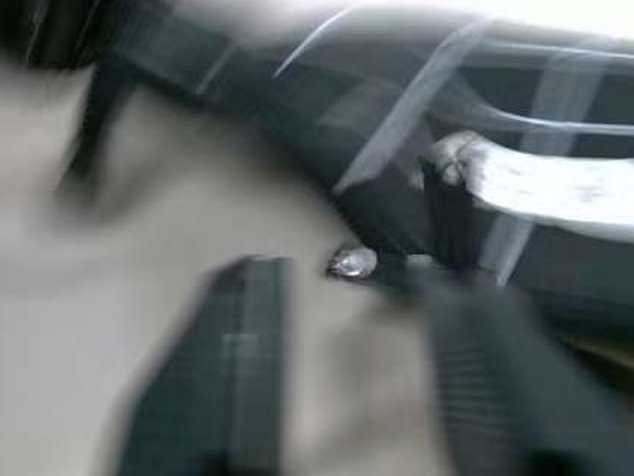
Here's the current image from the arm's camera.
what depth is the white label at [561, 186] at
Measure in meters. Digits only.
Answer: 0.139
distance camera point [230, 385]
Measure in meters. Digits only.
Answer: 0.063
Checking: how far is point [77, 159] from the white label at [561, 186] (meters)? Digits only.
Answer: 0.158
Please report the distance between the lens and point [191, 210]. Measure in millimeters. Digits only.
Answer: 186
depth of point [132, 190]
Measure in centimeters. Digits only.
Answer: 19.5
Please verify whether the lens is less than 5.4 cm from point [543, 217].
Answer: No
